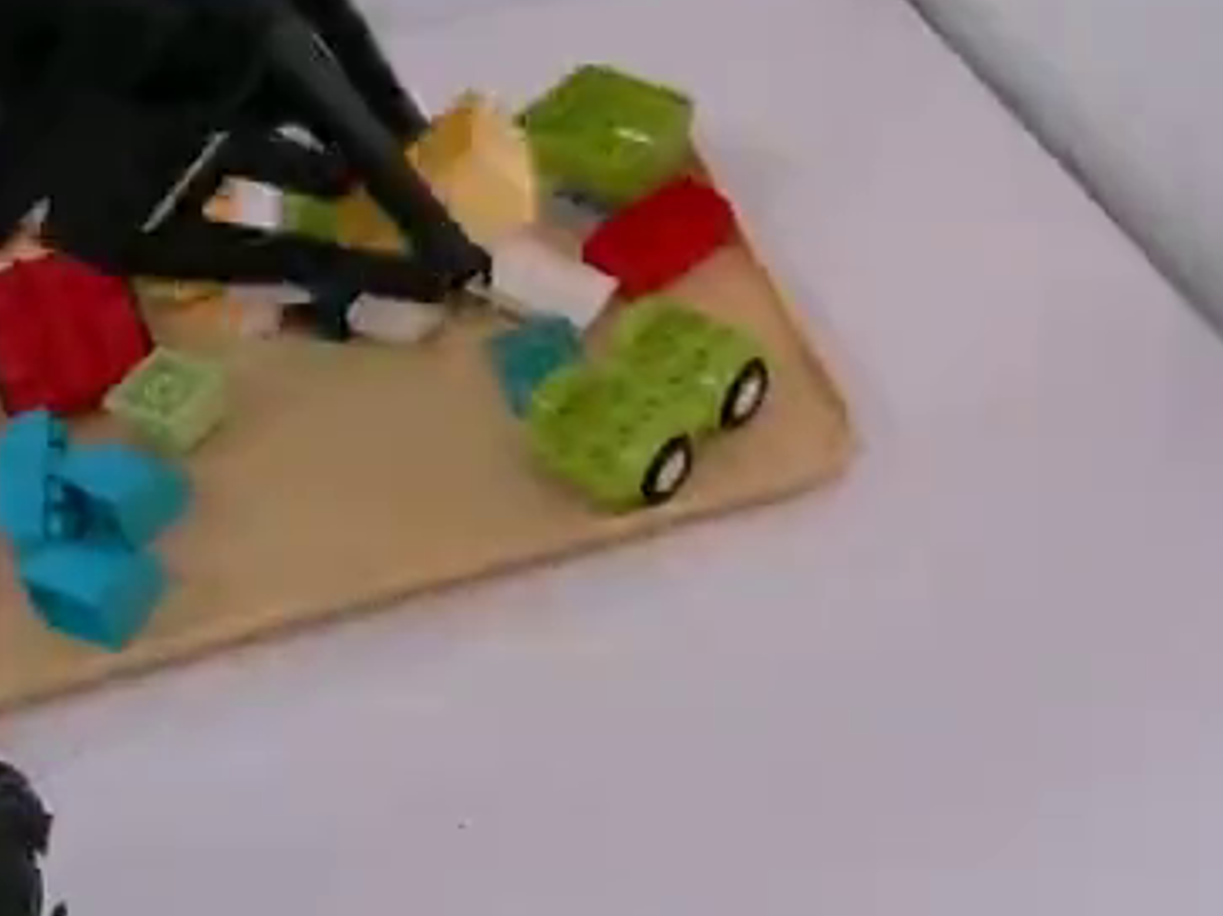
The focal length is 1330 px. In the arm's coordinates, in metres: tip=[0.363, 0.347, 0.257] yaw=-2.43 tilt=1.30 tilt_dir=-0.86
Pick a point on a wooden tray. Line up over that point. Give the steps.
Wooden tray: pixel (362, 570)
Spot straight below the gripper: below the image
Error right in the image: about -0.118 m
Error up in the image: about 0.257 m
Image right, in the arm's axes = (cos(yaw), sin(yaw)) = (cos(-2.43), sin(-2.43)) = (-0.757, -0.653)
Image up, in the arm's axes = (-sin(yaw), cos(yaw)) = (0.653, -0.757)
Move = error right * image right + error up * image up = -0.118 * (-0.757, -0.653) + 0.257 * (0.653, -0.757) = (0.257, -0.117) m
Goal = tip + move = (0.363, 0.347) + (0.257, -0.117) = (0.620, 0.230) m
Length of the move = sqrt(0.257^2 + (-0.117)^2) = 0.282 m
Already lined up (within 0.02 m)? 0.282 >= 0.02, so no
